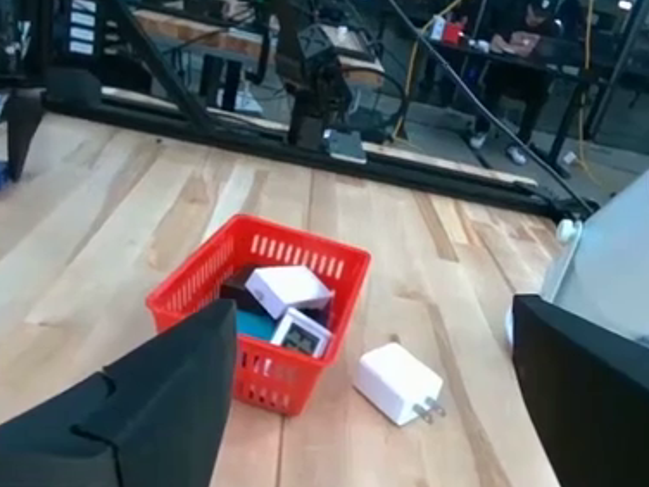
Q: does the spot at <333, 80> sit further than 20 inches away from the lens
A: Yes
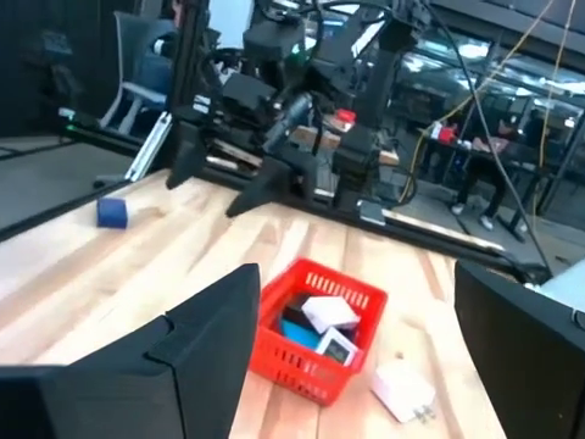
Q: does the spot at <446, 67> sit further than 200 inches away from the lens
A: No
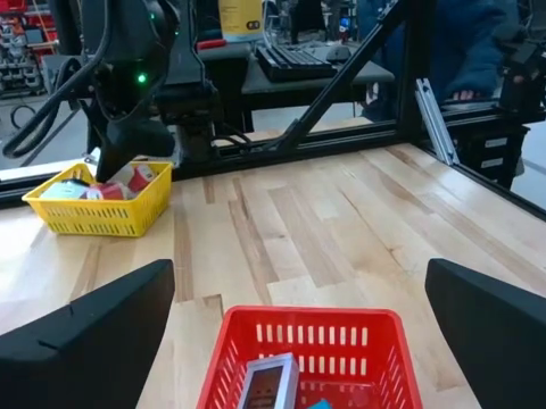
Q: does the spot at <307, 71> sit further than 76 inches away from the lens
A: No
